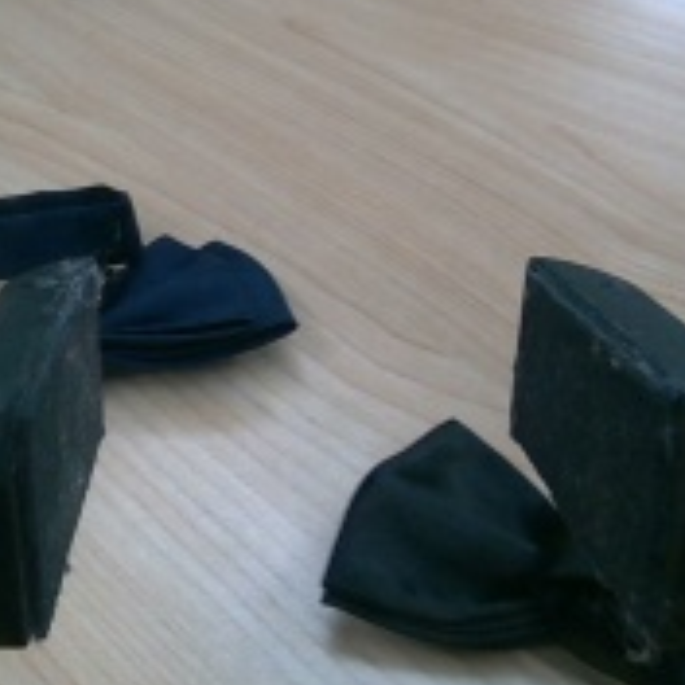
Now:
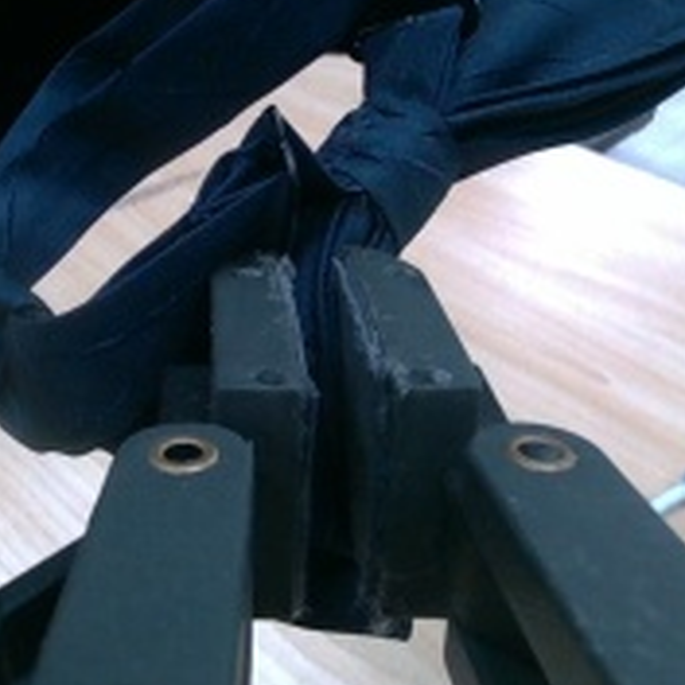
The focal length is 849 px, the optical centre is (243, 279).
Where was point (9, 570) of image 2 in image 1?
hidden
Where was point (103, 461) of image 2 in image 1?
hidden
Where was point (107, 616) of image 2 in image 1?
on the gripper
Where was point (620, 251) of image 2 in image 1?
out of view
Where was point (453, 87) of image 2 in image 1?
moved
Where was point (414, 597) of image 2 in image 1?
on the gripper
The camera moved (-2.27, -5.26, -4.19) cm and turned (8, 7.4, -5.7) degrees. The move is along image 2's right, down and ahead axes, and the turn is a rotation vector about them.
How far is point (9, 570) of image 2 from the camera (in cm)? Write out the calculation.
Same point in image 1: hidden, so can't triangulate
Depth by eye ≈ 25.3 cm
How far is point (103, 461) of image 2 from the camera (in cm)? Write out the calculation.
Same point in image 1: hidden, so can't triangulate
Depth by eye ≈ 28.8 cm
